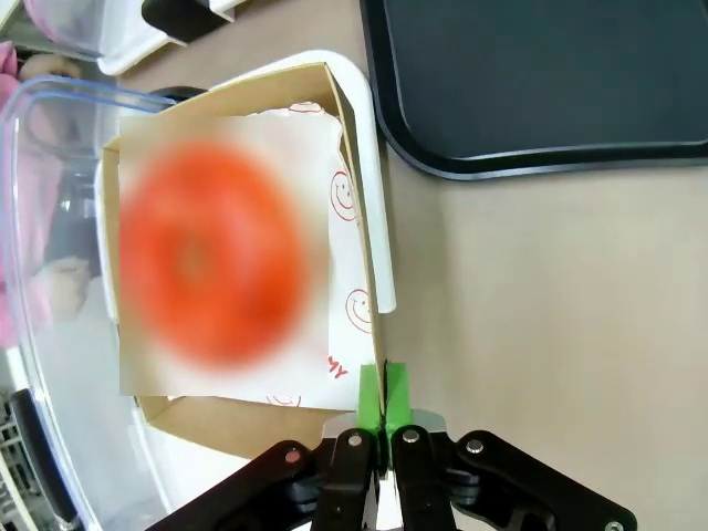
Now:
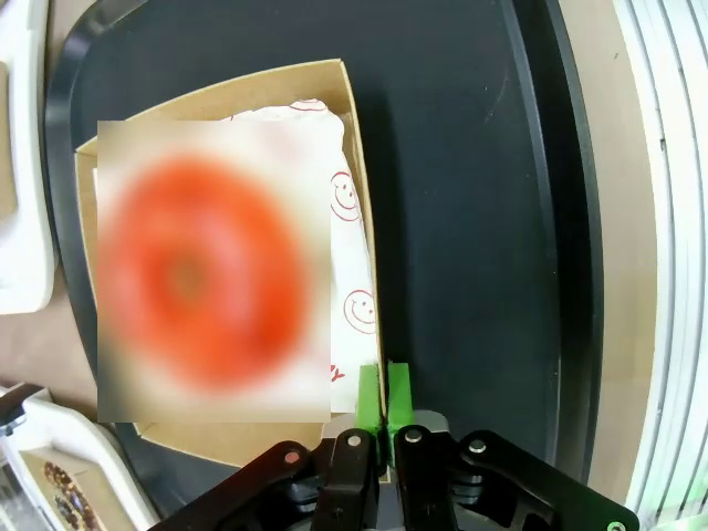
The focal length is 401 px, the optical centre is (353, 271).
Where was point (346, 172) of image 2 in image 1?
moved
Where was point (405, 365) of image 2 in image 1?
on the gripper
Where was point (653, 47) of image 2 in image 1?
out of view
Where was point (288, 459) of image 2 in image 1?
on the gripper
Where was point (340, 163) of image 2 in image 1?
moved
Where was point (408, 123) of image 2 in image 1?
out of view
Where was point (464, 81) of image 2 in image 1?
out of view
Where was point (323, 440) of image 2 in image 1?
on the gripper
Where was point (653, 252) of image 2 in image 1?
out of view
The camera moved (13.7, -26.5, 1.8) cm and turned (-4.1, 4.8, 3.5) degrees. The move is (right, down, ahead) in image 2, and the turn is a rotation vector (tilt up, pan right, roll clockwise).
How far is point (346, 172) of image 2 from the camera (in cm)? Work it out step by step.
In image 1: it moved, so can't triangulate
Depth ≈ 13.5 cm
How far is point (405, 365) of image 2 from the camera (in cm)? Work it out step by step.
In image 1: it moves with the camera, so can't triangulate
Depth ≈ 14.1 cm
